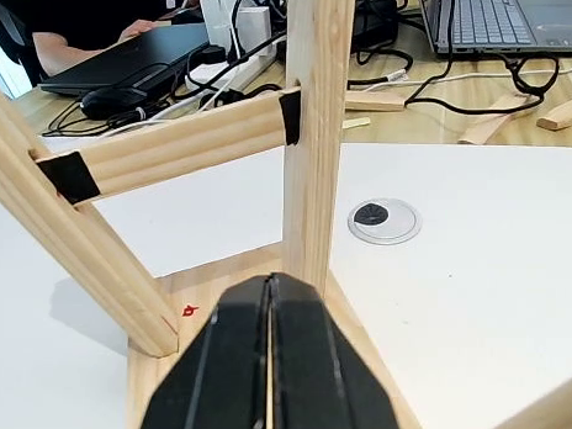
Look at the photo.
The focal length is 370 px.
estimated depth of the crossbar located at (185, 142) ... 17 centimeters
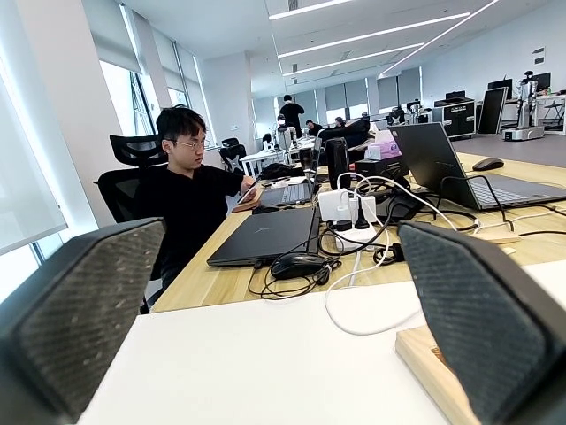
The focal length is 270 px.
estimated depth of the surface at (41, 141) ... 121 centimeters
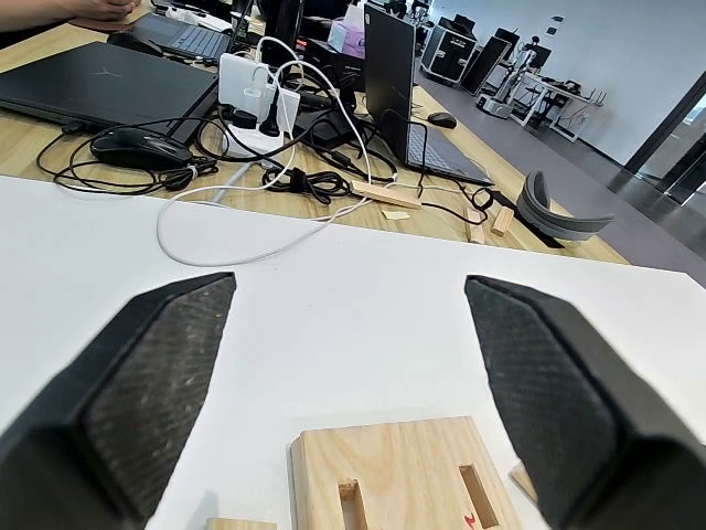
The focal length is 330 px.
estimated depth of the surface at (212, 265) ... 33 centimeters
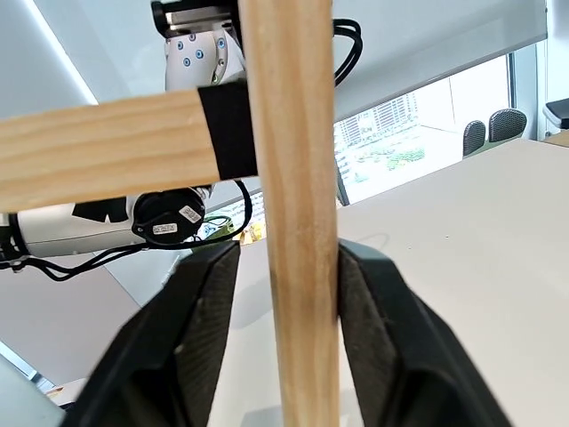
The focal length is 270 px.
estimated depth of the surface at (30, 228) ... 26 centimeters
